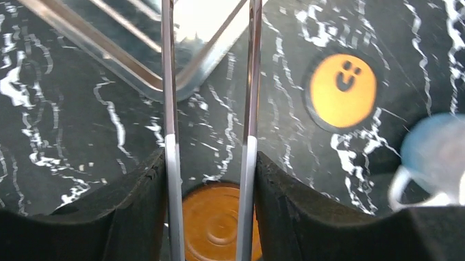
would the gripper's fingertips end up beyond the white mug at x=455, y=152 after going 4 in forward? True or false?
true
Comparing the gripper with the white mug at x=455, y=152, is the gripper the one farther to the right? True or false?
false
